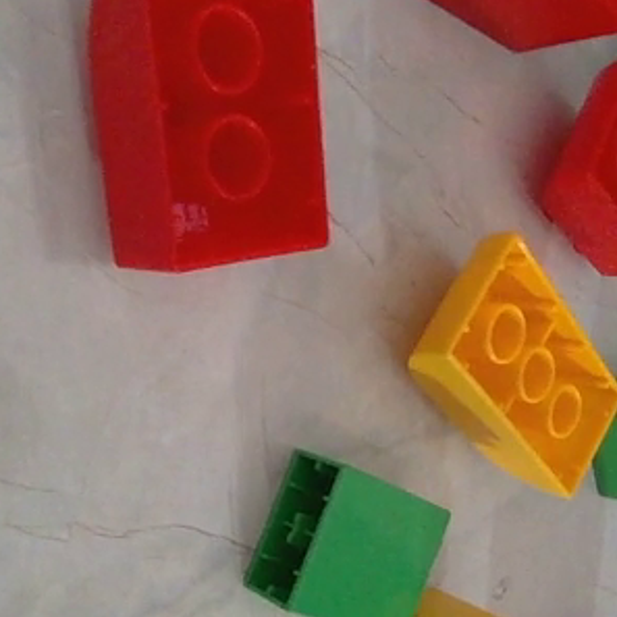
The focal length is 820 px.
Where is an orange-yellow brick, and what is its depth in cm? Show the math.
Position in the image: (501, 358)
Edges: (462, 428), (576, 322)
Apparent size = √((576 - 462)² + (428 - 322)²) = 156 px
True size ≈ 3.5 cm
Distance from the camera = focal length × true size / apparent size = 820 × 3.5 / 156 = 18.4 cm
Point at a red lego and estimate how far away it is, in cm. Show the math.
Position in the image: (202, 15)
Edges: (94, 101), (316, 86)
Apparent size = √((316 - 94)² + (101 - 86)²) = 223 px
True size ≈ 3.5 cm
Distance from the camera = focal length × true size / apparent size = 820 × 3.5 / 223 = 12.9 cm
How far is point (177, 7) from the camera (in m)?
0.116
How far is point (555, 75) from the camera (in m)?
0.203
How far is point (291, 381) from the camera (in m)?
0.170
